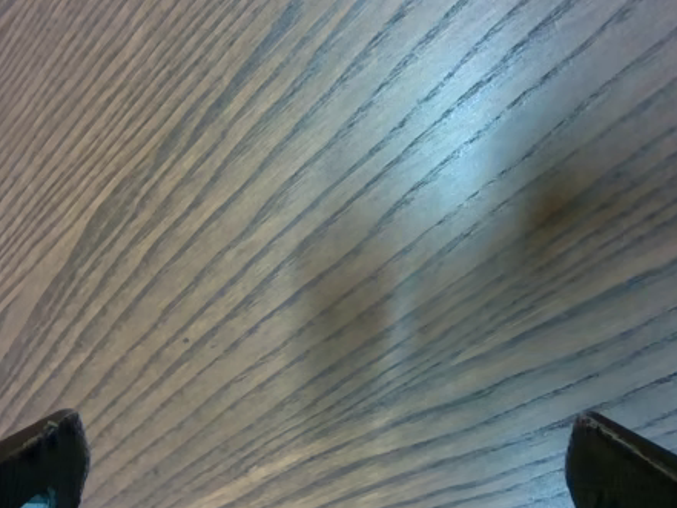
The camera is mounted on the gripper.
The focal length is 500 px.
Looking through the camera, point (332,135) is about 6 inches away.
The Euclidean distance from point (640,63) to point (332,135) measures 3 inches.
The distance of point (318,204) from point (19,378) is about 7 inches.
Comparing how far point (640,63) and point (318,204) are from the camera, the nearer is point (640,63).
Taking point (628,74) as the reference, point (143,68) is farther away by 2 inches.
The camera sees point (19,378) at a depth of 9 inches.
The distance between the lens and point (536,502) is 6 inches.
